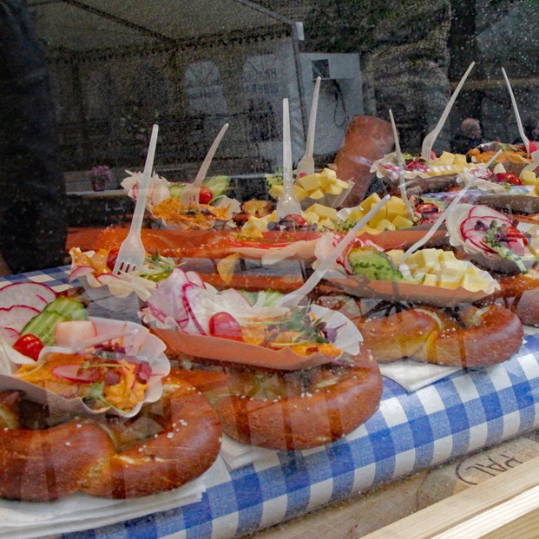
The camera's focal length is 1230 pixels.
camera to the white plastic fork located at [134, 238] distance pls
Close to 100.6cm.
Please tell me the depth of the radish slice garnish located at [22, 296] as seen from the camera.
Roughly 98.3cm.
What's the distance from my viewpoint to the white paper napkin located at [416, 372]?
The white paper napkin located at [416, 372] sits about 113.8cm away.
